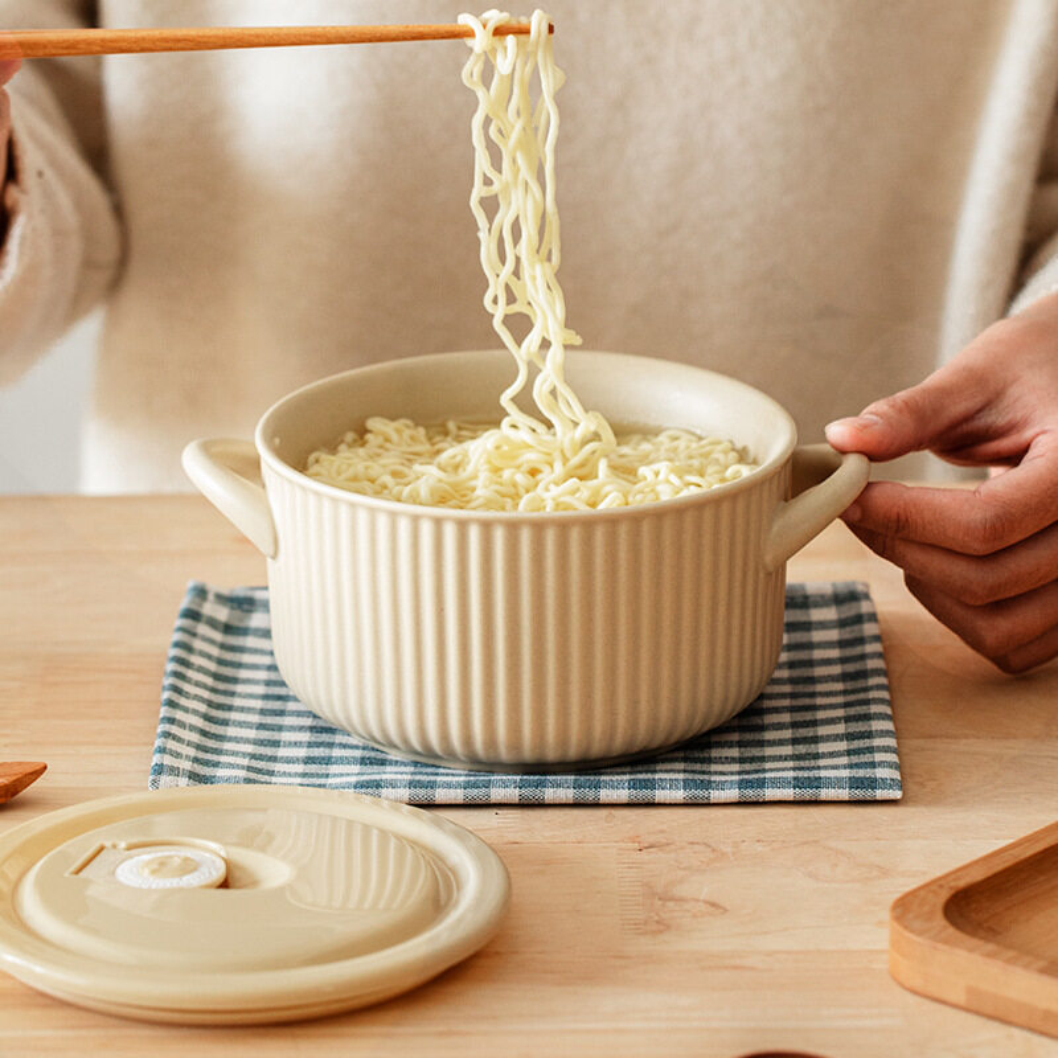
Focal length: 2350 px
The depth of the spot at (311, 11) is one hundred five centimetres.
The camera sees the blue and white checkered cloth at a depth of seventy-four centimetres.
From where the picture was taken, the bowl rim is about sixty-eight centimetres away.
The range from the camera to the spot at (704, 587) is seventy-one centimetres.
